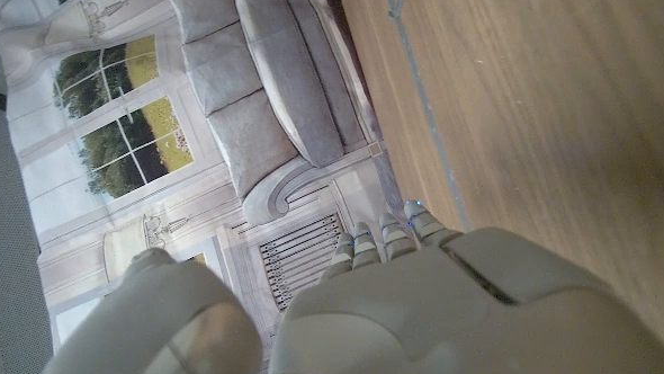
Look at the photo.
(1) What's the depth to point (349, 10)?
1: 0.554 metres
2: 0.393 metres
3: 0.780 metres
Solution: 1: 0.554 metres
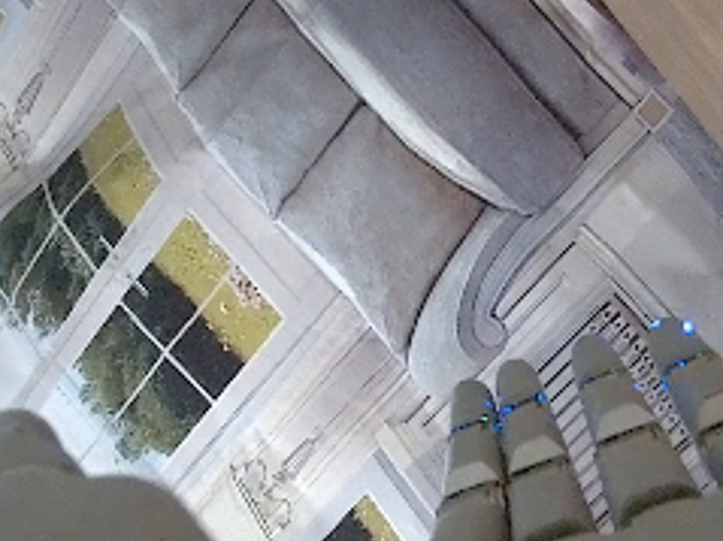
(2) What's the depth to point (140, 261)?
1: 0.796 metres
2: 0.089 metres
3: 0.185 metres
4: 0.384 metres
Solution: 1: 0.796 metres
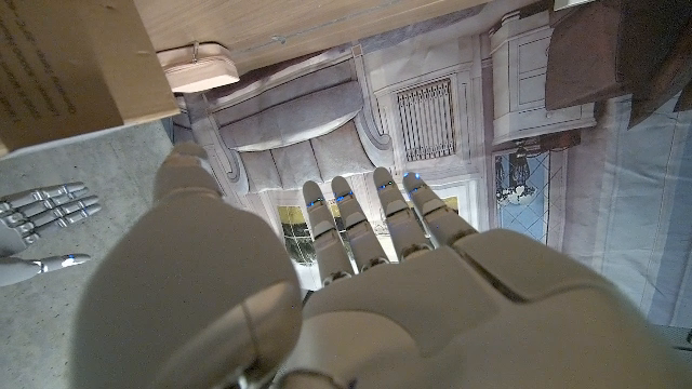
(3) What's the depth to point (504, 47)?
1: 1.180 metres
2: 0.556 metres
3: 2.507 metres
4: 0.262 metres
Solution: 2: 0.556 metres
